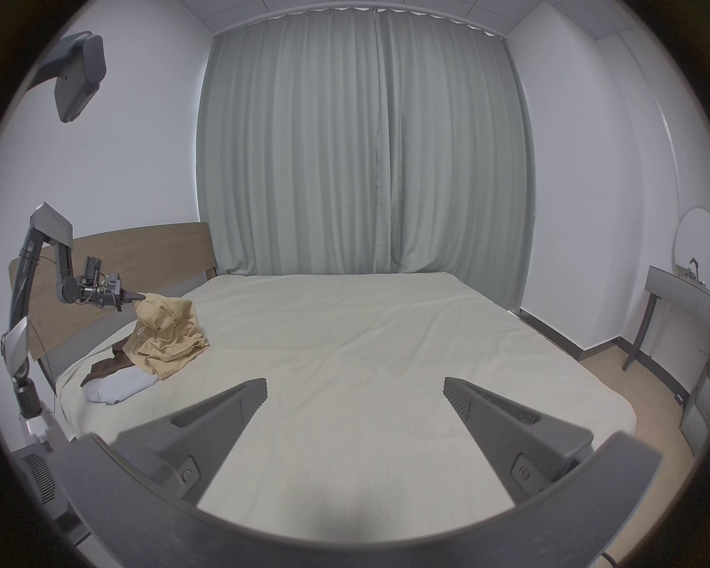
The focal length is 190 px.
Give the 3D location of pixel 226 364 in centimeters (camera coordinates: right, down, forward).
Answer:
(-38.9, 24.3, 49.0)

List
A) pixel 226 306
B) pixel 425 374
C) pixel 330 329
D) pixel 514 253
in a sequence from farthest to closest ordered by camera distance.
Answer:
pixel 514 253 → pixel 226 306 → pixel 330 329 → pixel 425 374

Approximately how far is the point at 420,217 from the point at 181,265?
5.821 ft

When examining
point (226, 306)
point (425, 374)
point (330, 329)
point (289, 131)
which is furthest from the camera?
point (289, 131)

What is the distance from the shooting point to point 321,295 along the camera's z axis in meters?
1.039

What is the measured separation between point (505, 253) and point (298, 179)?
1759 mm

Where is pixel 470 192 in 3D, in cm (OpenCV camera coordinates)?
(88.8, -70.4, 123.5)

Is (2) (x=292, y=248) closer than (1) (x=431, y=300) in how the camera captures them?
No

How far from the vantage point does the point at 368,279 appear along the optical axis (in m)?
1.321

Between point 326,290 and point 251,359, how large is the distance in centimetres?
64.0

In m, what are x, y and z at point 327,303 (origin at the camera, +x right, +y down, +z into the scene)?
(-0.134, 0.092, 0.930)

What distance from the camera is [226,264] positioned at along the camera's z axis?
4.654 feet

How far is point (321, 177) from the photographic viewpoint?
1.276 meters

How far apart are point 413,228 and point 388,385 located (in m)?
1.196

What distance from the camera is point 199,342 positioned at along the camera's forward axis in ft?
1.785

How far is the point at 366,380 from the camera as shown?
448 millimetres

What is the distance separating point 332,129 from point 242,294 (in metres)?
1.290

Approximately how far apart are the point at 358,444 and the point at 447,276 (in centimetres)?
132.4

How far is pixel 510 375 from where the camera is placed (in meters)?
0.402

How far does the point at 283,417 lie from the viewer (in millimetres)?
344

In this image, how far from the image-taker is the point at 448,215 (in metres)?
1.303

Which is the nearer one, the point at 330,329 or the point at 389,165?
the point at 330,329

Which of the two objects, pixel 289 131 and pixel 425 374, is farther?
pixel 289 131
